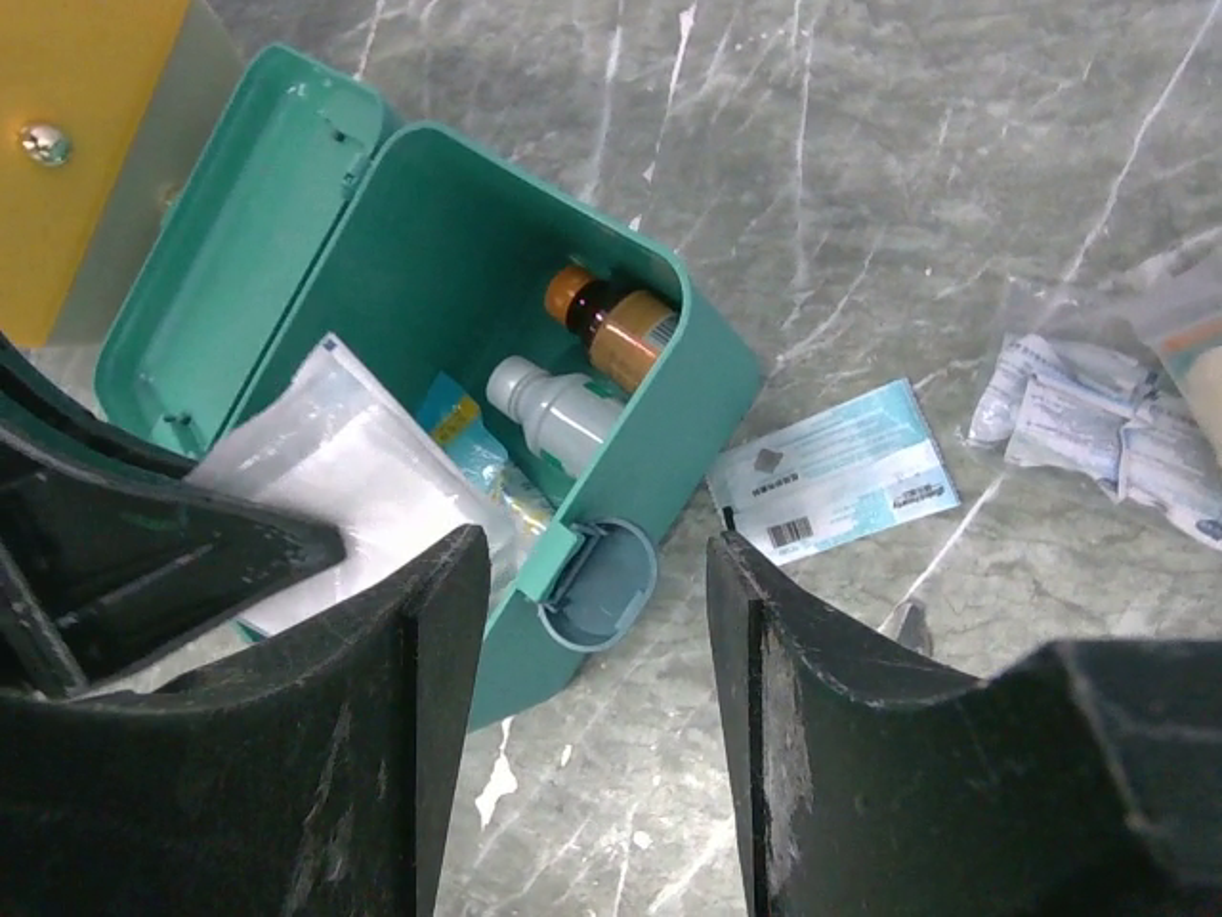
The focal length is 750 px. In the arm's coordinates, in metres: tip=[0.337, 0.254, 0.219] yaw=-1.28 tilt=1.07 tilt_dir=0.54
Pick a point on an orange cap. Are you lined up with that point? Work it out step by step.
Orange cap: at (566, 285)
Spot straight below the gripper: (811, 549)
Error right in the picture ≈ -0.104 m
Error up in the picture ≈ 0.124 m
Picture right, in the arm's axes = (cos(yaw), sin(yaw)) = (cos(-1.28), sin(-1.28)) = (0.287, -0.958)
Picture up, in the arm's axes = (-sin(yaw), cos(yaw)) = (0.958, 0.287)
Move = error right * picture right + error up * picture up = -0.104 * (0.287, -0.958) + 0.124 * (0.958, 0.287) = (0.089, 0.135) m
Goal = tip + move = (0.337, 0.254) + (0.089, 0.135) = (0.426, 0.389) m
Length of the move = sqrt(0.089^2 + 0.135^2) = 0.162 m
Lined up (within 0.02 m)? 0.162 >= 0.02, so no
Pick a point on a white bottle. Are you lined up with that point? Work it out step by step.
White bottle: at (566, 415)
Spot straight below the gripper: (811, 549)
Error right in the picture ≈ -0.099 m
Error up in the picture ≈ 0.060 m
Picture right, in the arm's axes = (cos(yaw), sin(yaw)) = (cos(-1.28), sin(-1.28)) = (0.287, -0.958)
Picture up, in the arm's axes = (-sin(yaw), cos(yaw)) = (0.958, 0.287)
Move = error right * picture right + error up * picture up = -0.099 * (0.287, -0.958) + 0.060 * (0.958, 0.287) = (0.029, 0.112) m
Goal = tip + move = (0.337, 0.254) + (0.029, 0.112) = (0.366, 0.366) m
Length of the move = sqrt(0.029^2 + 0.112^2) = 0.116 m
Lined up (within 0.02 m)? 0.116 >= 0.02, so no
